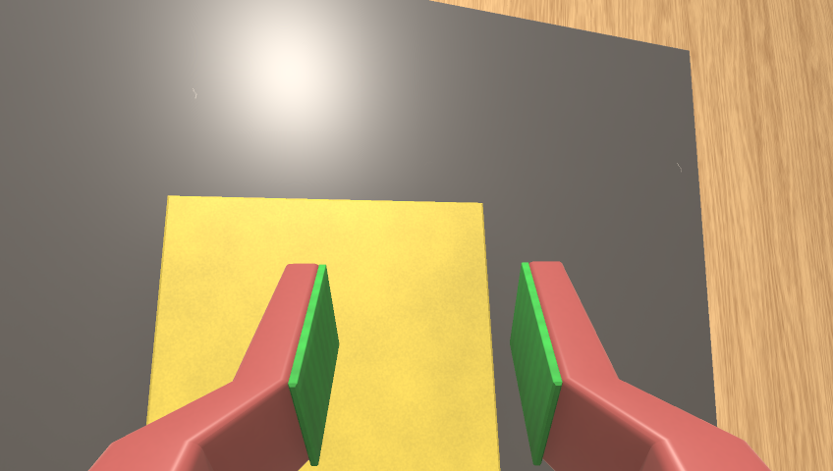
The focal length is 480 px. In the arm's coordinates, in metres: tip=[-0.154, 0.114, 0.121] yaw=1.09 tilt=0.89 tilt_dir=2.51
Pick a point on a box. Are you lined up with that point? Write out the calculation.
Box: at (383, 312)
Going straight down, the gripper lands at: (382, 326)
Gap right in the image: about 0.000 m
Gap up in the image: about 0.004 m
Image right, in the arm's axes = (cos(yaw), sin(yaw)) = (cos(1.09), sin(1.09)) = (0.462, 0.887)
Image up, in the arm's axes = (-sin(yaw), cos(yaw)) = (-0.887, 0.462)
Move = gap right * image right + gap up * image up = 0.000 * (0.462, 0.887) + 0.004 * (-0.887, 0.462) = (-0.004, 0.002) m
New position = tip + move = (-0.154, 0.114) + (-0.004, 0.002) = (-0.158, 0.116) m
Length of the move = sqrt((-0.004)^2 + 0.002^2) = 0.004 m
Lined up (within 0.02 m)? 0.004 < 0.02, so yes
